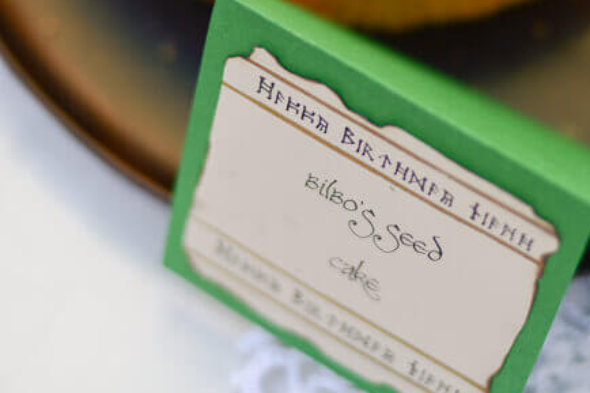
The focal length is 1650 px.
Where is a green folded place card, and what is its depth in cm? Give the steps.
Location: (382, 214)
Opposite edges: (199, 79), (545, 332)
Size in the image = √((545 - 199)² + (332 - 79)²) = 429 px
Physical size ≈ 9.2 cm
Distance = focal length · physical size / size in the image = 1650 · 9.2 / 429 = 35.4 cm
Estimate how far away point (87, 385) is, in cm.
40.2
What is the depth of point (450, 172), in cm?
33.9
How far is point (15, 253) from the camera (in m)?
0.420
